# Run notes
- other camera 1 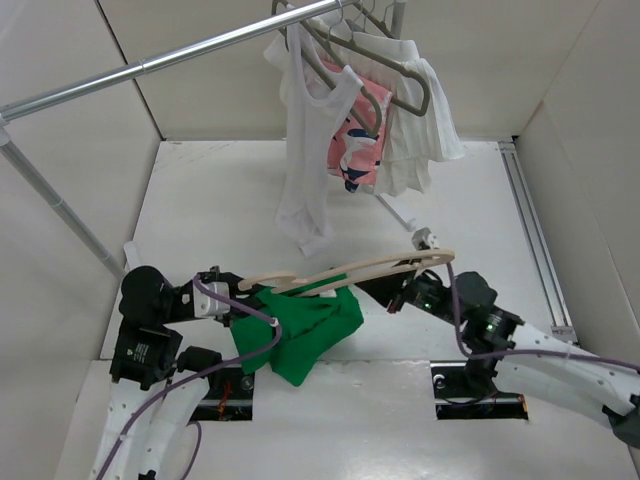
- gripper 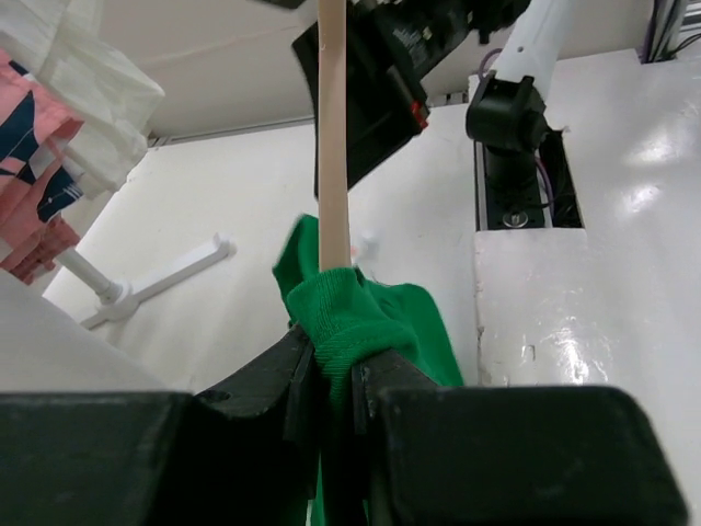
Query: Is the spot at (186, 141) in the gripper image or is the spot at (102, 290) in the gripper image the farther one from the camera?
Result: The spot at (186, 141) in the gripper image.
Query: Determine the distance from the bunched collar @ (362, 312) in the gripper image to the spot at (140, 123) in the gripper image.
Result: 406 mm.
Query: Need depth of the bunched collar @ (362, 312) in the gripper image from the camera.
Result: 107 mm.
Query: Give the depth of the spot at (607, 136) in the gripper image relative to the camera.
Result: 610 mm.
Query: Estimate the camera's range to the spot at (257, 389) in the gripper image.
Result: 78 mm.
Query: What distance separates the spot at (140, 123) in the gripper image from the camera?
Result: 418 mm.
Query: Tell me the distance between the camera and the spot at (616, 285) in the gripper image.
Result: 466 mm.
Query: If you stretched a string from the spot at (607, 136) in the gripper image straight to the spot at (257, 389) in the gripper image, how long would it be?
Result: 689 mm.
